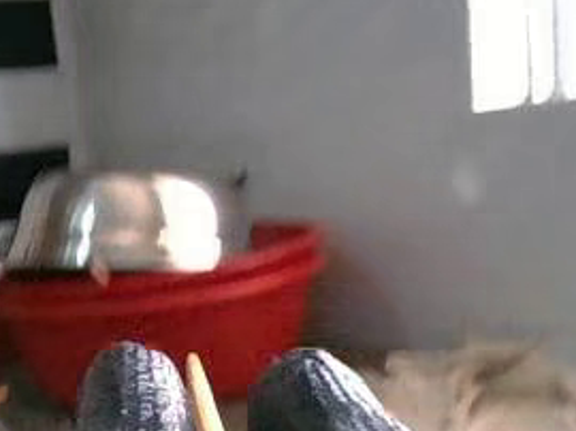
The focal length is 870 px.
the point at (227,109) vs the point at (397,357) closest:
the point at (397,357)
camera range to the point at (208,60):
90 cm
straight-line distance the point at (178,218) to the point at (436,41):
24 cm
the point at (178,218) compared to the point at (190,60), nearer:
the point at (178,218)
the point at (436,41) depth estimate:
69 cm
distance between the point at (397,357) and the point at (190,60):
41 cm
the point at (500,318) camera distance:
67 cm
